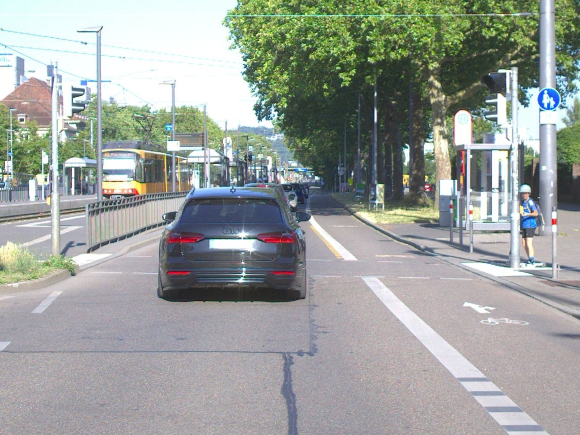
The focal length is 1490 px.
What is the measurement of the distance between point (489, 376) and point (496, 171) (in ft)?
104

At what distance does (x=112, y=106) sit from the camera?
31.8 m

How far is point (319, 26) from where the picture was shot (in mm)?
52763

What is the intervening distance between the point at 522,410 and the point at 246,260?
765 centimetres

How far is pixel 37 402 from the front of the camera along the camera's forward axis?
10.5m

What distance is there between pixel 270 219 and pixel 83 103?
9178 millimetres

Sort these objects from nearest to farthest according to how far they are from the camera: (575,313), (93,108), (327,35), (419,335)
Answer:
(419,335) → (575,313) → (93,108) → (327,35)

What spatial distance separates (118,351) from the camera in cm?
1359

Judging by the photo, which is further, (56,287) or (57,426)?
(56,287)

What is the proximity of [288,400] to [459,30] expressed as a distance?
42.4 metres

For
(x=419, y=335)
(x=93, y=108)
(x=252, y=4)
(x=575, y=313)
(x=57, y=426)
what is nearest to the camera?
(x=57, y=426)

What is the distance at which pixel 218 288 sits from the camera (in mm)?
17675

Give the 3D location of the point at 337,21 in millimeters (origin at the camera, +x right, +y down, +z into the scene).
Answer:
(1711, -6951, 53183)

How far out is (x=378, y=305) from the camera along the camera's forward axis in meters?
18.7

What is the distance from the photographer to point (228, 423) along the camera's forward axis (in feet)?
31.6

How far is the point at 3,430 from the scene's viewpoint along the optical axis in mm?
9260

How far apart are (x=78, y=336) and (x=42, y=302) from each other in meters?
4.64

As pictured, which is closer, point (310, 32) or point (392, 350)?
point (392, 350)

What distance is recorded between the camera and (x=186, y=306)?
18187mm

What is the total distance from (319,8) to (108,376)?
138 feet

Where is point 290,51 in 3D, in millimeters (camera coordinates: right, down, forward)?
(38, -6302, 56885)

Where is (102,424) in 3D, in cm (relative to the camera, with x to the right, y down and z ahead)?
(-120, 132, 955)
